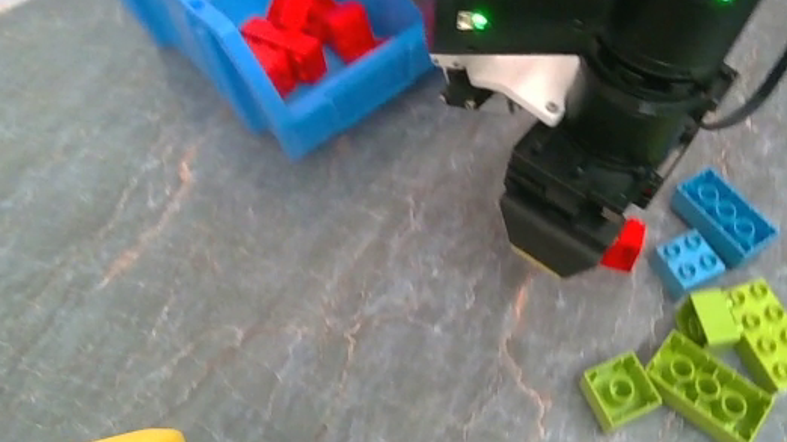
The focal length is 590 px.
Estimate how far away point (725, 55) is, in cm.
22.7
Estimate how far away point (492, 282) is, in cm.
38.0
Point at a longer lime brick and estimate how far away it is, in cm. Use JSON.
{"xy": [775, 353], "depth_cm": 33.6}
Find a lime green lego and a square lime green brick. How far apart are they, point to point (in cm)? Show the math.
Lime green lego: pixel (698, 386), depth ≈ 33.2 cm
Square lime green brick: pixel (704, 319), depth ≈ 33.4 cm
Gap in the image plane ≈ 3.8 cm
Depth gap = 33.4 − 33.2 = 0.2 cm
Distance = √(gap in the image plane² + depth gap²) = √(3.8² + 0.2²) = 3.8 cm
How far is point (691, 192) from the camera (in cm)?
40.2
